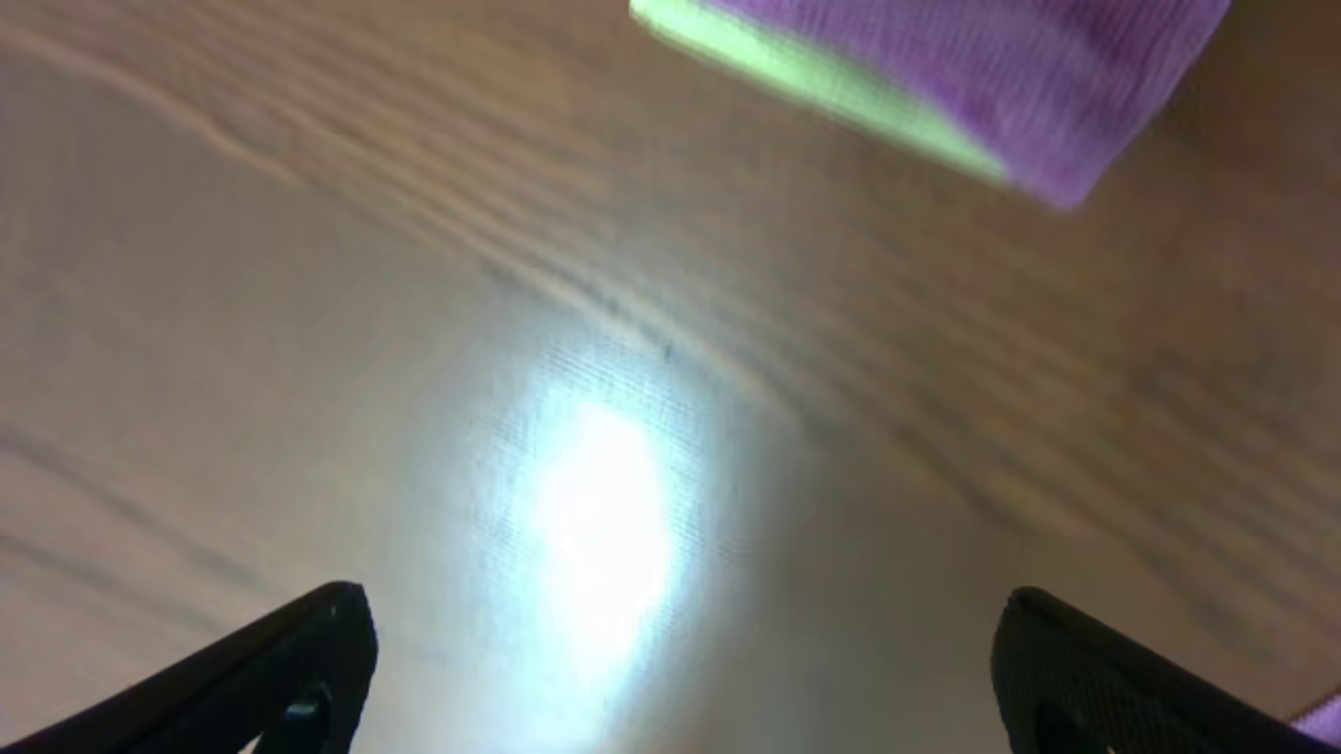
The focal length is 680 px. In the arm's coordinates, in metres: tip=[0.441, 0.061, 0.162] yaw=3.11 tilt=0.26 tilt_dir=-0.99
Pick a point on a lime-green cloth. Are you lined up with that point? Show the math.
Lime-green cloth: at (788, 63)
Spot straight below the gripper: (740, 359)
Offset right in the image ≈ 0.014 m
Offset up in the image ≈ 0.102 m
Image right, in the arm's axes = (cos(yaw), sin(yaw)) = (cos(3.11), sin(3.11)) = (-1.000, 0.032)
Image up, in the arm's axes = (-sin(yaw), cos(yaw)) = (-0.032, -1.000)
Move = offset right * image right + offset up * image up = 0.014 * (-1.000, 0.032) + 0.102 * (-0.032, -1.000) = (-0.017, -0.102) m
Goal = tip + move = (0.441, 0.061) + (-0.017, -0.102) = (0.424, -0.041) m
Distance to move = sqrt((-0.017)^2 + (-0.102)^2) = 0.103 m
Lined up (within 0.02 m)? 0.103 >= 0.02, so no
